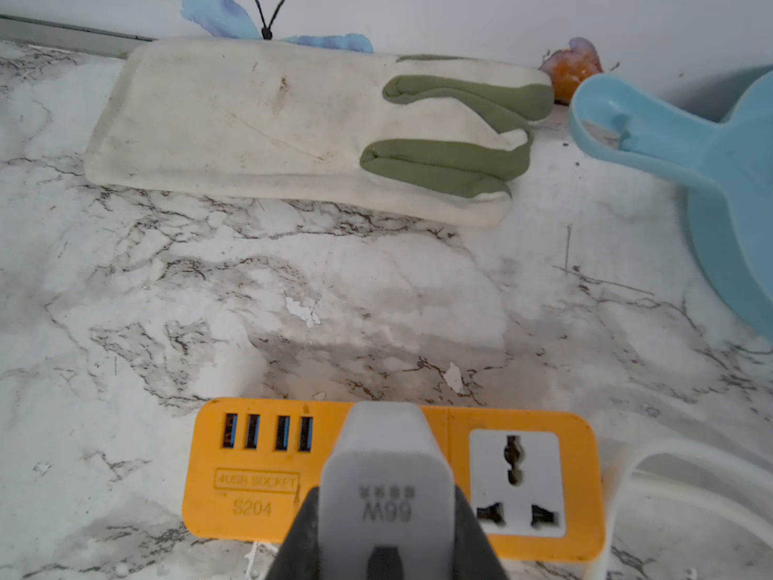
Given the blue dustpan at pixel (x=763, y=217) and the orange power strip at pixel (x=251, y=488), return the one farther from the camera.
The blue dustpan
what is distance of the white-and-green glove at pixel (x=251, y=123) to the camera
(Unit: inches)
8.0 inches
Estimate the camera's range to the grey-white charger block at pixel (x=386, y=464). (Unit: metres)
0.074 metres
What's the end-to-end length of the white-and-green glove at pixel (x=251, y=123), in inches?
9.7 inches
